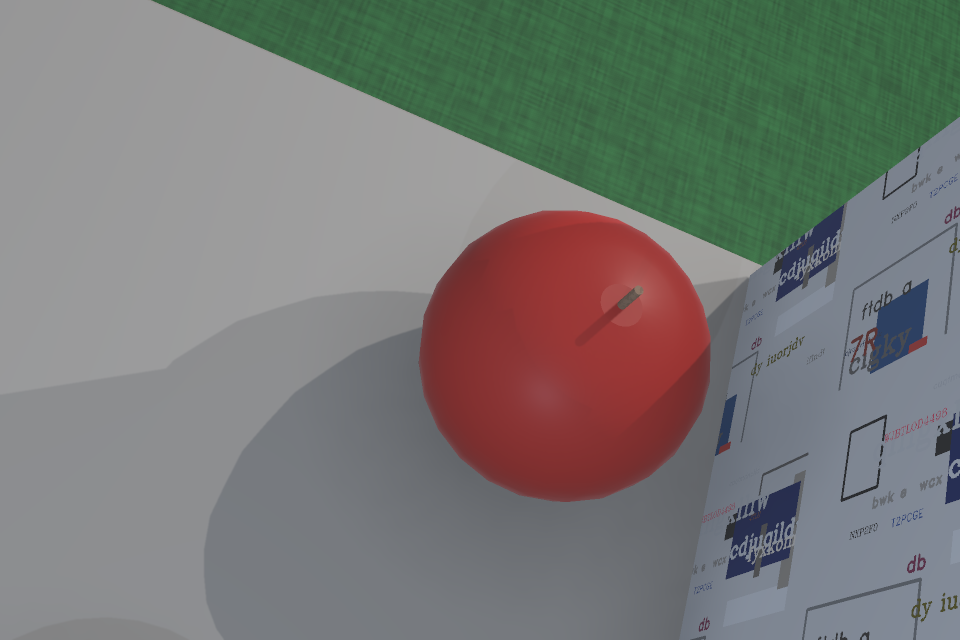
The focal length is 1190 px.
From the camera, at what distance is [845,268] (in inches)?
14.11

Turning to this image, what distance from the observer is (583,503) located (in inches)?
14.66

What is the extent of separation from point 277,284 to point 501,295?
0.086 metres

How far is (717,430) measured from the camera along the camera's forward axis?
399 millimetres

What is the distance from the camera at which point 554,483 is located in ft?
1.051

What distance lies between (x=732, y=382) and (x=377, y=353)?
12.3 cm

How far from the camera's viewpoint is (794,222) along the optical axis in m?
1.281

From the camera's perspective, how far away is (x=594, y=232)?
1.061 feet

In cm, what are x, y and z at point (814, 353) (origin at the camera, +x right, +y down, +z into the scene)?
(10.0, 1.0, 35.6)

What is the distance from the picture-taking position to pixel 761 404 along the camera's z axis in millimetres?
376

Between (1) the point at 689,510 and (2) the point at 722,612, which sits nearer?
(2) the point at 722,612

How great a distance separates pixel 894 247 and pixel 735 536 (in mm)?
97

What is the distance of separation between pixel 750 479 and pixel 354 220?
0.148 m

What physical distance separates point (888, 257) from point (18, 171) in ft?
0.832

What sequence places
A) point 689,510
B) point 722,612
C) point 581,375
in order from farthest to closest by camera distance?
point 689,510 → point 722,612 → point 581,375

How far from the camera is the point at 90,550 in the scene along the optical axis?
0.319 m

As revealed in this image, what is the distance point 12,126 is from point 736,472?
0.245 metres

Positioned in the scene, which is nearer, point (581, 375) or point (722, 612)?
point (581, 375)

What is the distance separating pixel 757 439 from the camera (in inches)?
14.52

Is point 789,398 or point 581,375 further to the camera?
point 789,398

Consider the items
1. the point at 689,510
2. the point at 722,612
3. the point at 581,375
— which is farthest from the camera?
the point at 689,510

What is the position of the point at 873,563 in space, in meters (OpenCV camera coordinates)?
(0.094, 0.058, 0.284)

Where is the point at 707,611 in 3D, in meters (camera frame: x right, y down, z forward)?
(0.068, 0.087, 0.355)
